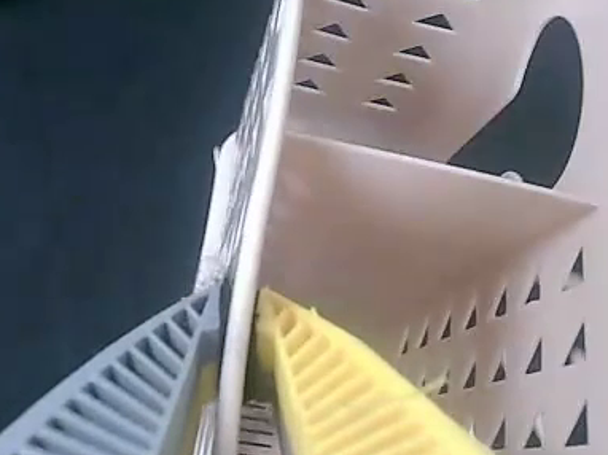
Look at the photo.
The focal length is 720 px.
How far into the scene is the spot at [390, 435], counting from the camera?
Options: 14.9 cm | 9.4 cm
Answer: 9.4 cm
I need to know: is the spot at [569, 120] over 20 cm from the camera?
Options: Yes | No
Answer: Yes
Say the depth of the spot at [206, 217].
Options: 18.5 cm | 33.6 cm
Answer: 33.6 cm
